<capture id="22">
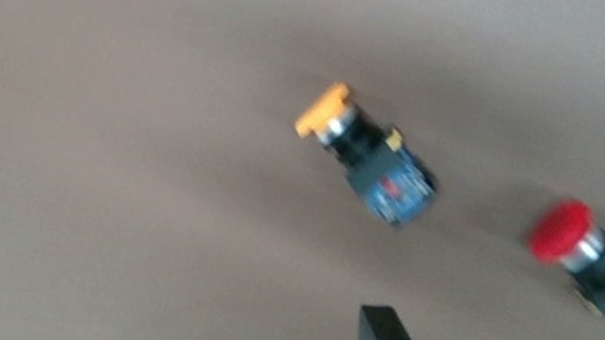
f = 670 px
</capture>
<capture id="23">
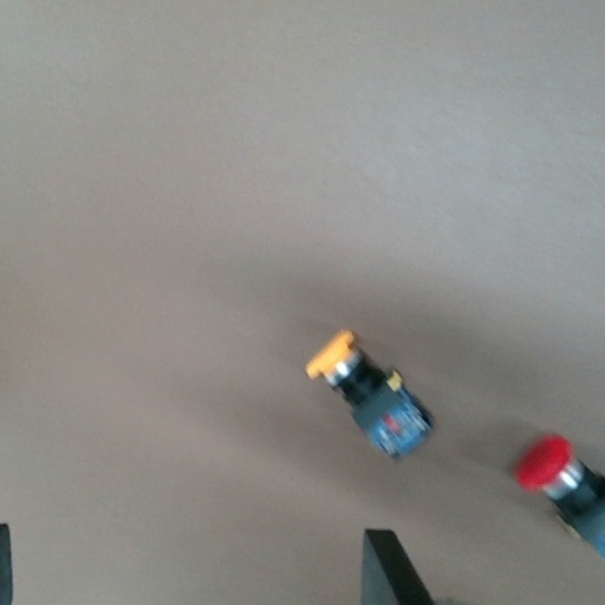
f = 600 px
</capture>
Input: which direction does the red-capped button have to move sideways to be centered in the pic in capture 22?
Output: left
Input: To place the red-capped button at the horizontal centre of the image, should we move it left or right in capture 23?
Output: left
